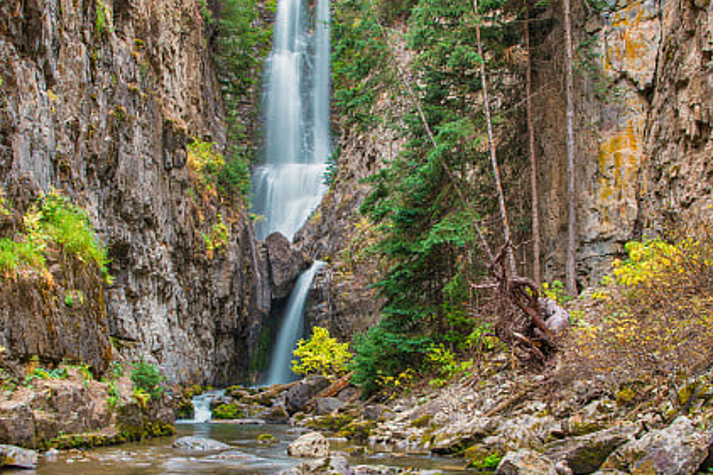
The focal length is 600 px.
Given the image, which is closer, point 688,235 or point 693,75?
point 688,235

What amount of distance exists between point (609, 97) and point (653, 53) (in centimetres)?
145

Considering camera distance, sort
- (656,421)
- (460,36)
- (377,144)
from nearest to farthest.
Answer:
(656,421), (460,36), (377,144)

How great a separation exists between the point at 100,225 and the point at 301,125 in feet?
74.8

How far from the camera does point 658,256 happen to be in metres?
11.4

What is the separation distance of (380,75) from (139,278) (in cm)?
967

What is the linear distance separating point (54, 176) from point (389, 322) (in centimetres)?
969

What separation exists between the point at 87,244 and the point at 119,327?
3765 mm

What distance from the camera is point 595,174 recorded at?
58.2 feet

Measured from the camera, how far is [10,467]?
25.6 ft

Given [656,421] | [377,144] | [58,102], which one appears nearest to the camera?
[656,421]

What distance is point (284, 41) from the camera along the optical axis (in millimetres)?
42631

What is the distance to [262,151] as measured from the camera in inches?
1470

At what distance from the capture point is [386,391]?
17619 mm

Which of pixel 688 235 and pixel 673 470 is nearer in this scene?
pixel 673 470

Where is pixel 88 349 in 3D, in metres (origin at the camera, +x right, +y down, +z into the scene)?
(-5.51, 2.31, 12.00)

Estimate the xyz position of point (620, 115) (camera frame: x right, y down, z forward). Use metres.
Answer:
(7.36, -3.28, 17.68)

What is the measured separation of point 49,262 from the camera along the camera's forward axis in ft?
38.2

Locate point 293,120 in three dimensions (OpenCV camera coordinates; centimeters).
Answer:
(-393, -686, 3787)

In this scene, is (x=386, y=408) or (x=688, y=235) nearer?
(x=688, y=235)

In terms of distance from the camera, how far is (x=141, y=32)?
20.3 meters

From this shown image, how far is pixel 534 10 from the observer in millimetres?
19444

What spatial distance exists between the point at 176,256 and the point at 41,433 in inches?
460
